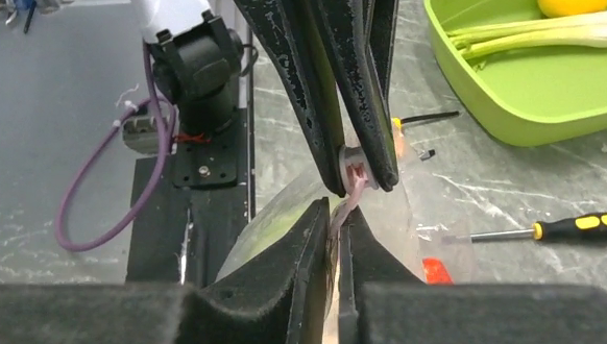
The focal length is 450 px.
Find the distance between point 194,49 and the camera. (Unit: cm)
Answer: Point 194,49 appears at a camera distance of 44.4 cm.
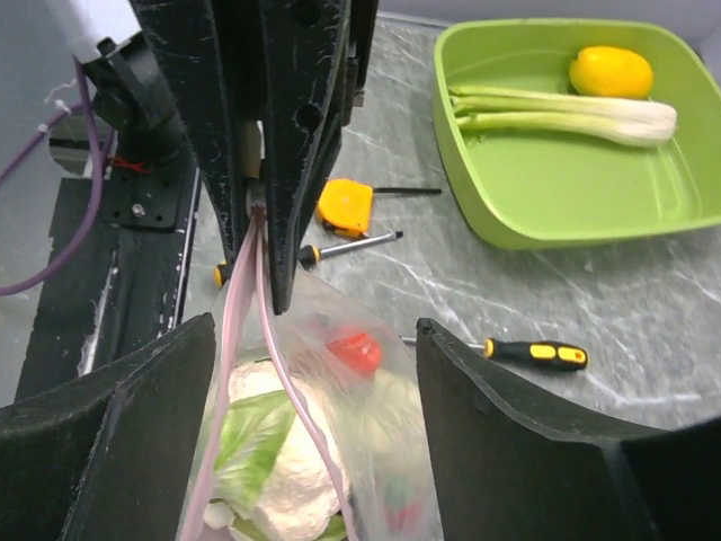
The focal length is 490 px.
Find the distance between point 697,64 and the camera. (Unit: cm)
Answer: Point 697,64 appears at a camera distance of 61.1 cm.
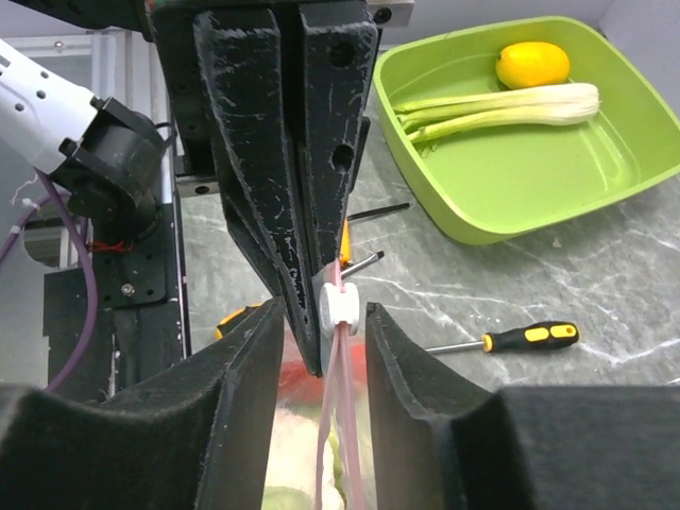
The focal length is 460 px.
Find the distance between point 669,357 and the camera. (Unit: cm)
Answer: Point 669,357 appears at a camera distance of 51.1 cm.
